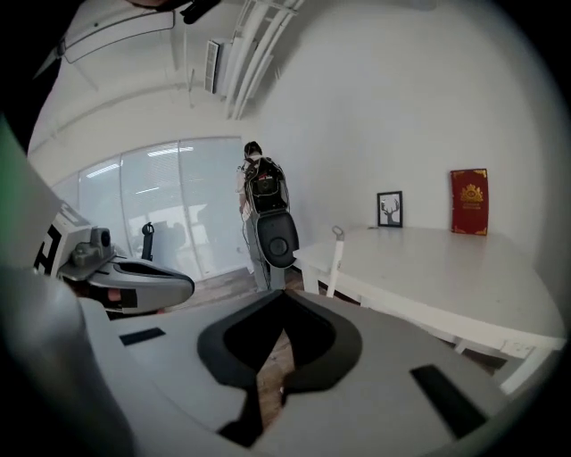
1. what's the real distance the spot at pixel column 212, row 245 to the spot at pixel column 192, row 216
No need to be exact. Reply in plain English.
It's about 59 cm.
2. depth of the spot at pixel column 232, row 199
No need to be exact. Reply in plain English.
Somewhere near 222 cm.
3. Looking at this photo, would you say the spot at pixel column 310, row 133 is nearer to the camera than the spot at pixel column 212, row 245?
Yes.
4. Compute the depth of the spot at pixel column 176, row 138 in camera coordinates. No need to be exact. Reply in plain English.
166 cm from the camera.
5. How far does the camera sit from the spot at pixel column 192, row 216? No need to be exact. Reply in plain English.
The spot at pixel column 192, row 216 sits about 192 cm away.
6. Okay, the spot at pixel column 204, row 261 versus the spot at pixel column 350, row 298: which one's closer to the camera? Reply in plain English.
That's the spot at pixel column 350, row 298.
